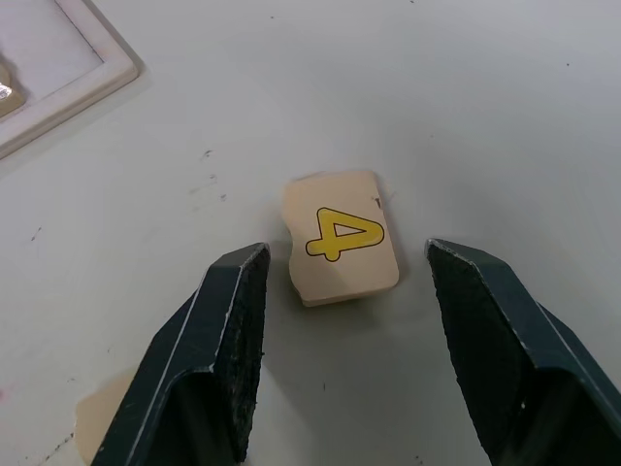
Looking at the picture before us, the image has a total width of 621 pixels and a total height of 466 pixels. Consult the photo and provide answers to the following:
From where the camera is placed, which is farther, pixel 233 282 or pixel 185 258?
pixel 185 258

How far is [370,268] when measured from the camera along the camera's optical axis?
3.86 inches

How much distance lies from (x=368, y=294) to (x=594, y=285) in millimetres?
57

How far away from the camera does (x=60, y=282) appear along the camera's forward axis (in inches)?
4.13

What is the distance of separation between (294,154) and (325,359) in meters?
0.060

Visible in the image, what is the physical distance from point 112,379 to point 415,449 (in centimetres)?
7.5

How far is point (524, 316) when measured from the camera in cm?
6.4

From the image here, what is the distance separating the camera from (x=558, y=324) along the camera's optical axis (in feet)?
0.208

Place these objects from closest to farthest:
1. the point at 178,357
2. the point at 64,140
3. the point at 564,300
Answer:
the point at 178,357
the point at 564,300
the point at 64,140

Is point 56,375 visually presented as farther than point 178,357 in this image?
Yes

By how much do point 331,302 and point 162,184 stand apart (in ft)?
0.206

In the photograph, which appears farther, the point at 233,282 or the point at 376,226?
the point at 376,226

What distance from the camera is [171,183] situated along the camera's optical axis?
115 millimetres

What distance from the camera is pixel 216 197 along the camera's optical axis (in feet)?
0.368

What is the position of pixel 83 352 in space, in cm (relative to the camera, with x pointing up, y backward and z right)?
(-3.2, -9.7, -5.9)

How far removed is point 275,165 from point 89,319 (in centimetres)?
6.7

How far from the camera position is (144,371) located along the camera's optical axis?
0.060 meters

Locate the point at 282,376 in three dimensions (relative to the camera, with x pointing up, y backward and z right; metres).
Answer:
(-0.035, -0.090, -0.006)

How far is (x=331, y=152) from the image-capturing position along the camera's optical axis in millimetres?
115

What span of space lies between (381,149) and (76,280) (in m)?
0.097

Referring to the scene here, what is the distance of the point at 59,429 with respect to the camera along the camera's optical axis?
3.56 inches

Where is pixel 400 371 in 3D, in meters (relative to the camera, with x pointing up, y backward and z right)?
(-0.034, -0.089, 0.022)

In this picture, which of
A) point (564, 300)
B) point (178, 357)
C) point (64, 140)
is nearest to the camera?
point (178, 357)
